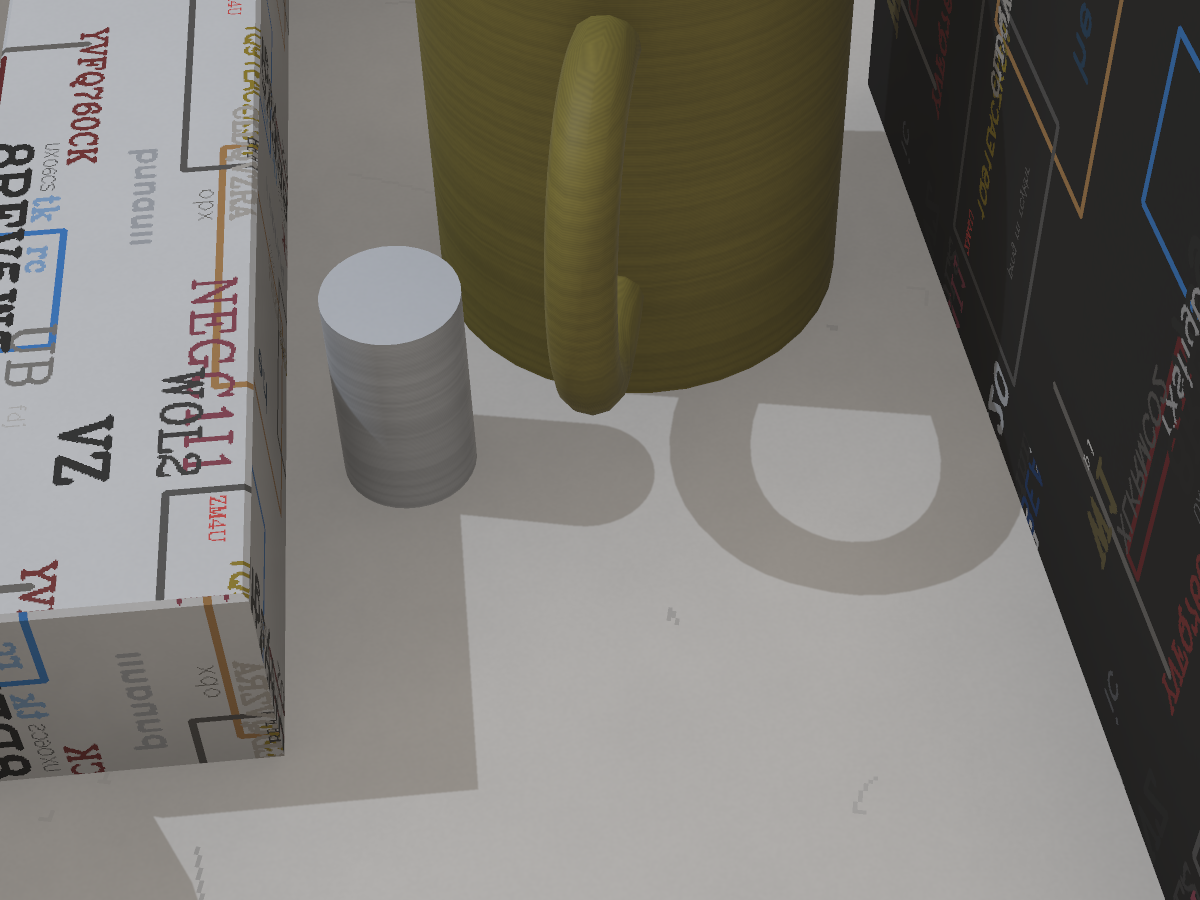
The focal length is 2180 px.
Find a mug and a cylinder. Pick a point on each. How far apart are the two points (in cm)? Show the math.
Mug: pixel (686, 188), depth ≈ 32.4 cm
Cylinder: pixel (399, 375), depth ≈ 31.8 cm
Difference in the image plane ≈ 5.1 cm
Depth difference = 32.4 − 31.8 = 0.6 cm
Distance = √(difference in the image plane² + depth difference²) = √(5.1² + 0.6²) = 5.1 cm
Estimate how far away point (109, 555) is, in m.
0.287
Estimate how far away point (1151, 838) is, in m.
0.293
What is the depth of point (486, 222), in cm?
34.1
